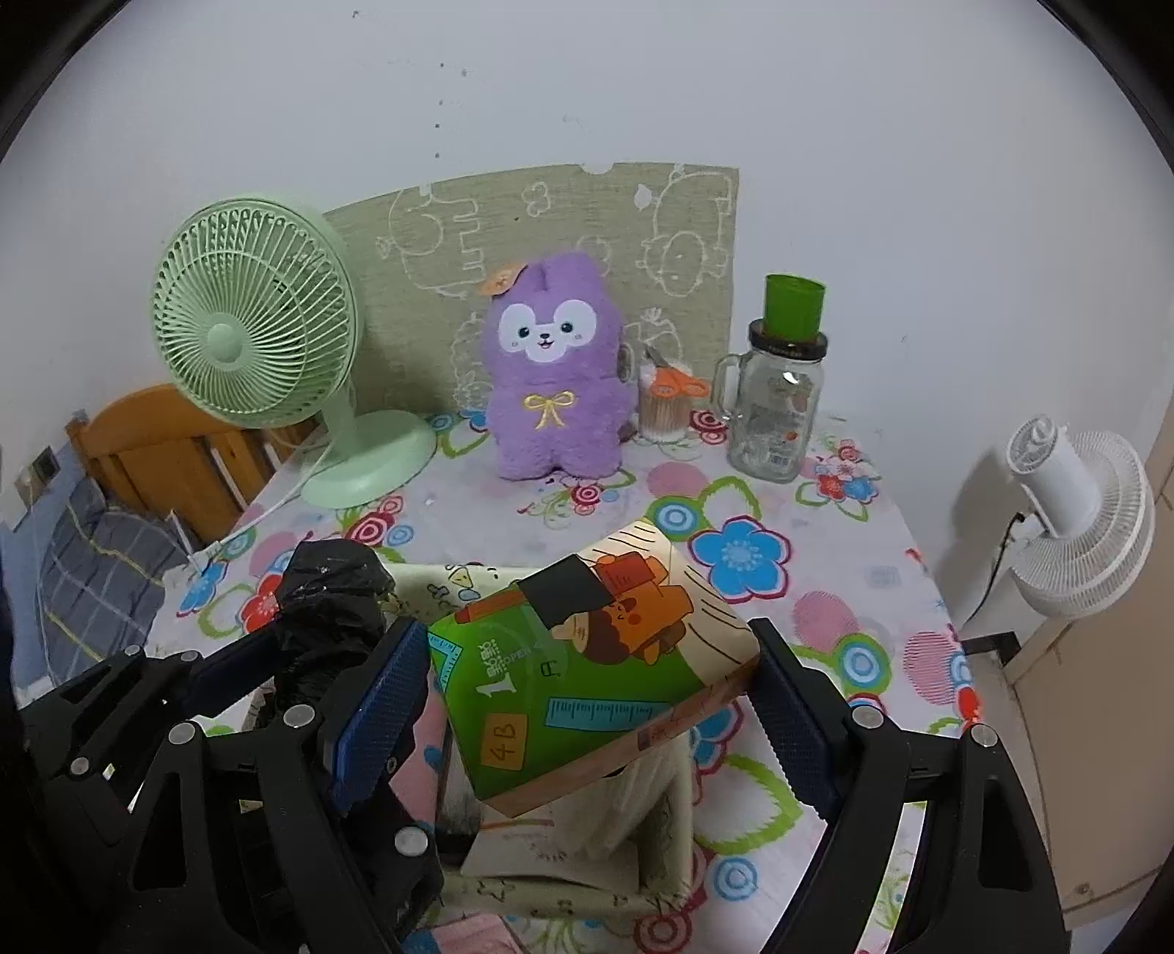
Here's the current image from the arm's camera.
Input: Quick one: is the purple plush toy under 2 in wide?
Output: Nope.
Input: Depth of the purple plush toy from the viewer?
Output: The camera sees the purple plush toy at a depth of 15.4 in.
